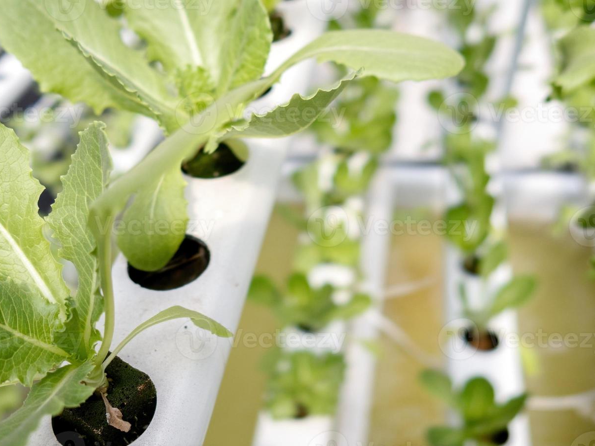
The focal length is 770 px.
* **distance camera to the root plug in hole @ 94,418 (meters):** 0.370
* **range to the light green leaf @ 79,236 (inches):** 14.3
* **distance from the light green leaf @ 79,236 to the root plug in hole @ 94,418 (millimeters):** 88
